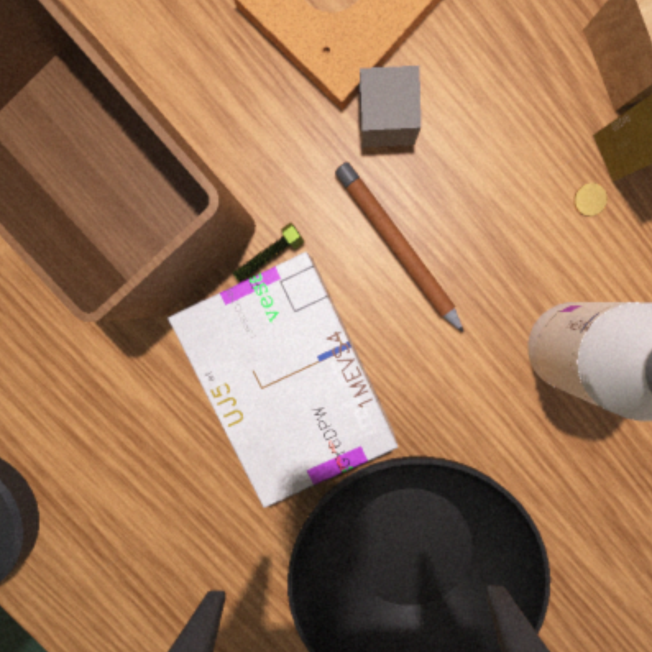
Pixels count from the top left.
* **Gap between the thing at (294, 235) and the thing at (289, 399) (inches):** 0.2 inches
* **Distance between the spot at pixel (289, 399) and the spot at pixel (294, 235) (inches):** 3.7 inches
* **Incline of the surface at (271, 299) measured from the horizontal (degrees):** 0 degrees
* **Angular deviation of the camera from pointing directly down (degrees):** 4 degrees
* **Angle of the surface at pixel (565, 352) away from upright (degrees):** 0 degrees
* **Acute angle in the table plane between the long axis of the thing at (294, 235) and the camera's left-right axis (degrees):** 36 degrees
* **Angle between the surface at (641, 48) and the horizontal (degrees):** 90 degrees
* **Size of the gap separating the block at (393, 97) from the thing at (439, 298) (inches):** 0.5 inches
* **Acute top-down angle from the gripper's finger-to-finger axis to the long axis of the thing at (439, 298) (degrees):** 53 degrees
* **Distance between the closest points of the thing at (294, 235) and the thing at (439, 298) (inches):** 1.4 inches
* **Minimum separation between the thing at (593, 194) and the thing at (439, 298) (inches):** 3.6 inches
